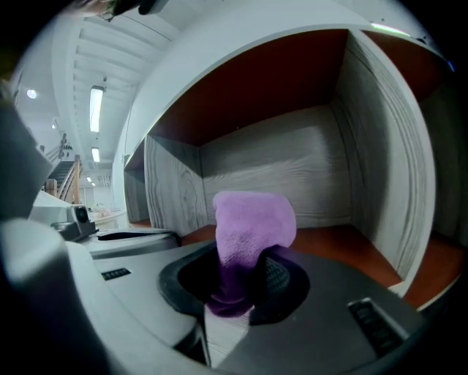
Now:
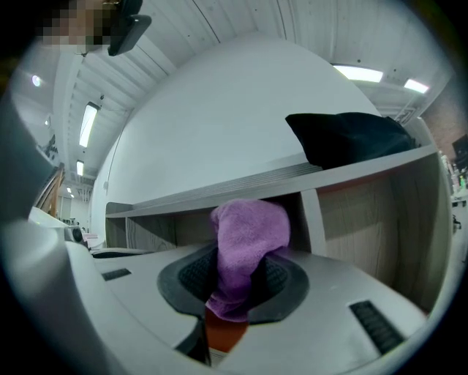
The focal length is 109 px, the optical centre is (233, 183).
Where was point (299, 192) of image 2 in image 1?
moved
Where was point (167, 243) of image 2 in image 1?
[192, 173]
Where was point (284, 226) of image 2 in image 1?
on the gripper
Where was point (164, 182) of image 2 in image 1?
hidden
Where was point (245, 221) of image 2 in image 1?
moved
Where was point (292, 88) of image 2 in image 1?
out of view
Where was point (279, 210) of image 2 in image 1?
on the gripper
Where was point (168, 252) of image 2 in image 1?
on the gripper
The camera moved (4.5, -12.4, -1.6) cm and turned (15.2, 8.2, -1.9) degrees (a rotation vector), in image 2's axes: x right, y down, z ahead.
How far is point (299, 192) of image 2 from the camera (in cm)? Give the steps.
Same point in image 1: it moved, so can't triangulate
Estimated depth ≈ 7.8 cm
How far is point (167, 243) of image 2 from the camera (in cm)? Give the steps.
Same point in image 1: (192, 173)
Lens distortion: too large to triangulate
Estimated depth ≈ 24.7 cm
